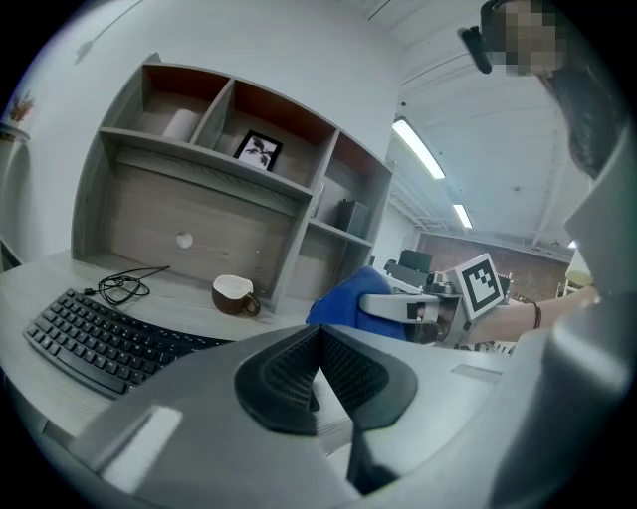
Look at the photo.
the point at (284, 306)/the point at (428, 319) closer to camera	point at (428, 319)
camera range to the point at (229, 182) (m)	0.367
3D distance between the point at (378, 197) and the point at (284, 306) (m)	0.506
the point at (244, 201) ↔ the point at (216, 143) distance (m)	0.203
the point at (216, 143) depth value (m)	0.337
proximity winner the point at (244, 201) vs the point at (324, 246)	point at (244, 201)
